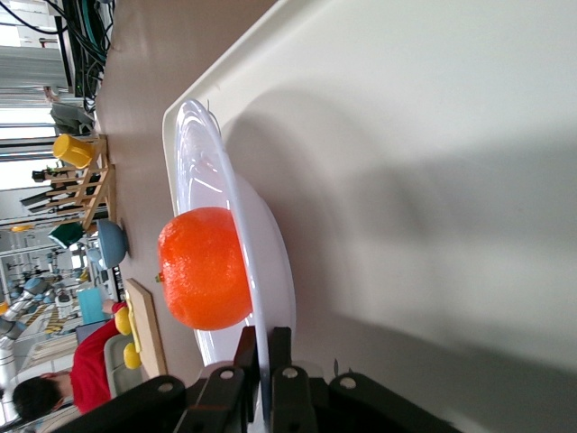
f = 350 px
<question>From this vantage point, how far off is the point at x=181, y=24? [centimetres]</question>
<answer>Its depth is about 31.0 cm.</answer>
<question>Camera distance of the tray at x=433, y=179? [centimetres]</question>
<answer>Looks like 12.2 cm.</answer>
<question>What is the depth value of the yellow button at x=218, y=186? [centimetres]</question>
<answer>I don't see a yellow button.</answer>
